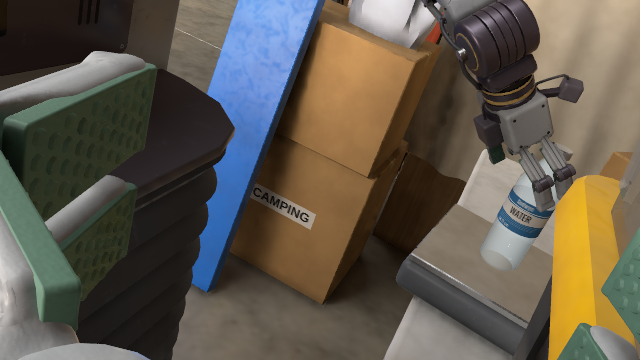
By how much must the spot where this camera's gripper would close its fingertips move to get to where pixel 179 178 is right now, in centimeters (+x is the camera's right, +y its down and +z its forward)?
(-11.3, -1.5, 25.8)

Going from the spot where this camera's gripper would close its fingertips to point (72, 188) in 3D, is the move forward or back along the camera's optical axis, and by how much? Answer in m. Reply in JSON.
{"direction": "back", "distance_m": 0.033}

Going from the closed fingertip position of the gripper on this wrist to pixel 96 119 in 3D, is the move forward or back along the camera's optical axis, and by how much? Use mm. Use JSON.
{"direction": "back", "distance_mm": 32}

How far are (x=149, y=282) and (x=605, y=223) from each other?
14.03 inches

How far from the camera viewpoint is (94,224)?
0.11 metres

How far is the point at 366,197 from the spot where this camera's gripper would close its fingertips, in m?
1.45

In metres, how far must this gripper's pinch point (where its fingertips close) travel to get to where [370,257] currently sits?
2.00

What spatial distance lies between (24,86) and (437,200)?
6.745ft

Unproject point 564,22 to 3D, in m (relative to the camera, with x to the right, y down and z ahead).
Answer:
(0.752, -0.485, 1.641)

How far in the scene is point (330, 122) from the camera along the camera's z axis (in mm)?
1526

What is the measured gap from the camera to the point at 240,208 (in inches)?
61.58

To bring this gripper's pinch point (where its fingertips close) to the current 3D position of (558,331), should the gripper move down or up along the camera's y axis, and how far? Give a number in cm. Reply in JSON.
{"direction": "down", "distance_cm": 7.2}

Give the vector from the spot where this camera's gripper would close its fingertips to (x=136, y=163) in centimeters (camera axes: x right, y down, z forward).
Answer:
(-13.4, -2.5, 22.9)

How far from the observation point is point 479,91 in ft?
2.29

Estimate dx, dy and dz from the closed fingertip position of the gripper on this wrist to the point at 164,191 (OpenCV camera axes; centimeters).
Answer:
(-12.0, -0.6, 24.3)

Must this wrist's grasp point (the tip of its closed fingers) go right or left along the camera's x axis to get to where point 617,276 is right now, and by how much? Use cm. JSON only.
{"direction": "right", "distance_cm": 5.7}

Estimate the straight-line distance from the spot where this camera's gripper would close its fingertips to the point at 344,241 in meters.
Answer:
1.54

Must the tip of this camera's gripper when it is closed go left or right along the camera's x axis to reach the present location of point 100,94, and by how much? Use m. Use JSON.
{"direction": "left", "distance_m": 0.050}

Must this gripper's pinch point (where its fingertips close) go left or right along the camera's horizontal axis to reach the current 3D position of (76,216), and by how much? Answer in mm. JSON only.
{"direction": "left", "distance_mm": 61}

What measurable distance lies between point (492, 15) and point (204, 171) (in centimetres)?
37.3
